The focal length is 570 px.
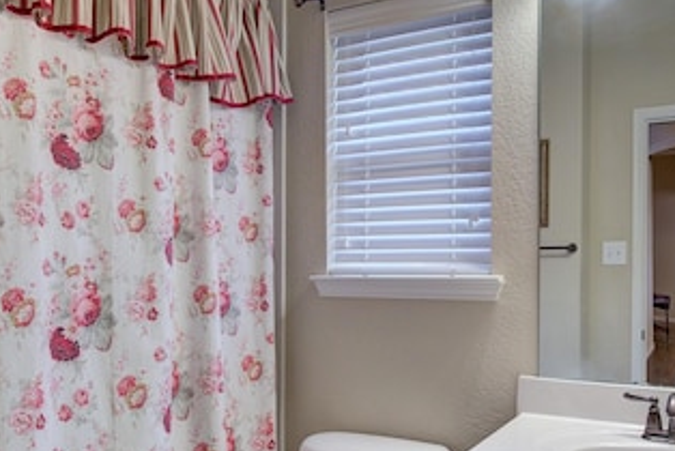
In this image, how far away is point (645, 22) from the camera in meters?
1.45

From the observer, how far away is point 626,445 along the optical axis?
124 centimetres

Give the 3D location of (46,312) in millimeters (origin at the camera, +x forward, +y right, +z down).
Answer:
(1318, -614, 194)

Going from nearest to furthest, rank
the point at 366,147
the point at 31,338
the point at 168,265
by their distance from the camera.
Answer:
1. the point at 31,338
2. the point at 168,265
3. the point at 366,147

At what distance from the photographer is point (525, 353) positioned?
1.54 m

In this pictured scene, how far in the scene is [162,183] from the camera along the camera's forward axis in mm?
1560

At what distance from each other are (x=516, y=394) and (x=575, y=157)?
0.68 m

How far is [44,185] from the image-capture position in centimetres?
134

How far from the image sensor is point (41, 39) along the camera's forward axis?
1.37m

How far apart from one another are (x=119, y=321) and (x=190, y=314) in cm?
23

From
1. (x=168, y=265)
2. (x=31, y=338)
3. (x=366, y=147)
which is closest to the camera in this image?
(x=31, y=338)

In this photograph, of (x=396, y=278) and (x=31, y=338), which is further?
(x=396, y=278)

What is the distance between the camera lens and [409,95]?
1825 millimetres

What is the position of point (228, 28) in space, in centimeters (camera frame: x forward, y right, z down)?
(180, -30, -57)

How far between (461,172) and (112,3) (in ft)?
3.25

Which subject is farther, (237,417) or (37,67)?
(237,417)

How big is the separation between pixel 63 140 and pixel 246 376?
0.84 m

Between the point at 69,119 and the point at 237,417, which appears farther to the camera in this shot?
the point at 237,417

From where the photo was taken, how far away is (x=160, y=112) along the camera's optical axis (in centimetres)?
158

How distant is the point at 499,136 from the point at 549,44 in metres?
0.28

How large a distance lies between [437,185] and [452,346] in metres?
0.49

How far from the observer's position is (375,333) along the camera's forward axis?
1811 millimetres

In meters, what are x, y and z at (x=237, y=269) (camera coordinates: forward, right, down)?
(1.80, -0.29, 0.14)
